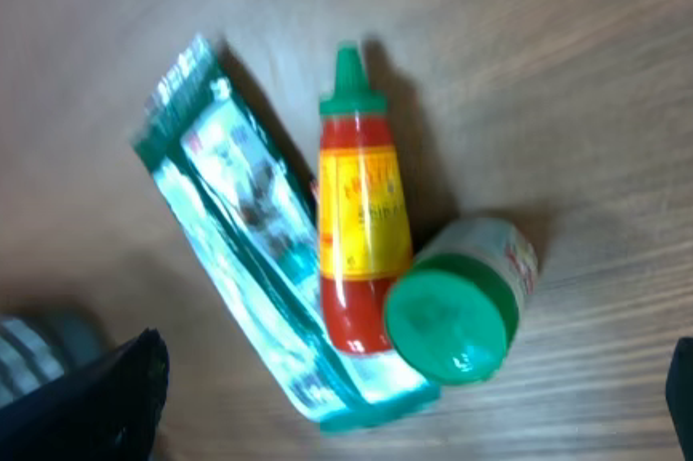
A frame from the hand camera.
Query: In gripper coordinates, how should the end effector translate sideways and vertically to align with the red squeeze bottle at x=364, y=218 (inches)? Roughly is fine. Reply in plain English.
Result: The sideways and vertical offset from the gripper's axis to the red squeeze bottle at x=364, y=218 is 1 in left and 3 in down.
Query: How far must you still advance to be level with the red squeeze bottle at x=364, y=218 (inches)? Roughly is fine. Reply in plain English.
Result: Projected onto the approach axis, the distance from the fingertips to the red squeeze bottle at x=364, y=218 comes to 7 in.
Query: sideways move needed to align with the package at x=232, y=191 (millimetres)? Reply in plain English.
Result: Lining my fingers up with the package at x=232, y=191 takes a sideways move of 135 mm left.
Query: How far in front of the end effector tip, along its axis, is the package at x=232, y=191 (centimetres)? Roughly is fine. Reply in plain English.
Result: Projected onto the approach axis, the distance from the fingertips to the package at x=232, y=191 comes to 26 cm.
